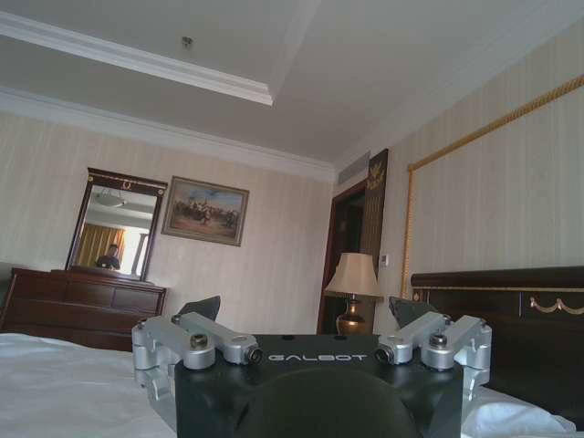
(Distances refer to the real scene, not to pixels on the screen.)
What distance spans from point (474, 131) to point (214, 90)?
6.375 feet

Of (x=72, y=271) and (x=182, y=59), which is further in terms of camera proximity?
(x=72, y=271)

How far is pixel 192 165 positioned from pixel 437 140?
2.390 meters

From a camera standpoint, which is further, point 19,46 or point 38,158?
point 38,158

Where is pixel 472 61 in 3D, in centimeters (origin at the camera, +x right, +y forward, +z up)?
(110.6, 213.9, 96.8)

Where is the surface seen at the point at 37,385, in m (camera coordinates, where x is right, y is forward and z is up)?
(-0.674, 0.959, -0.439)

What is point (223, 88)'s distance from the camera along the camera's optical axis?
2901 millimetres

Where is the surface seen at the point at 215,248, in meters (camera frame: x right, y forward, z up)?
(-0.730, 3.629, -0.265)

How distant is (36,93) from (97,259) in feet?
5.380

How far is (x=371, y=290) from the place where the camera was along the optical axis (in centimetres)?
246.4

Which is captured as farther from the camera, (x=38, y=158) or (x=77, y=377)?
(x=38, y=158)

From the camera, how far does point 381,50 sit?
224.0 cm

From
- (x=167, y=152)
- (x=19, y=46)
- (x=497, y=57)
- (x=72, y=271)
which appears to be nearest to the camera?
(x=497, y=57)

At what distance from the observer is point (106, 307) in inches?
113.33

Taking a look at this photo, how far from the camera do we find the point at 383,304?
2.577 meters

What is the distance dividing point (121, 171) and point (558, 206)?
345.6 cm

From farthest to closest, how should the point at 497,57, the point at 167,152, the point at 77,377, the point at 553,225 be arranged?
the point at 167,152 > the point at 497,57 > the point at 553,225 > the point at 77,377

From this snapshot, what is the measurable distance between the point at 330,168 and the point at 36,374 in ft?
11.373

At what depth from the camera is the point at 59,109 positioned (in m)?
3.415

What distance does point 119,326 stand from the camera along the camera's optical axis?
2881 millimetres

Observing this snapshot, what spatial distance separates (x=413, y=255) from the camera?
7.708 feet

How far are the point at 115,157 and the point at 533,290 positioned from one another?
11.560 feet

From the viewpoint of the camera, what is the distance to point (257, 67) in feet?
9.010
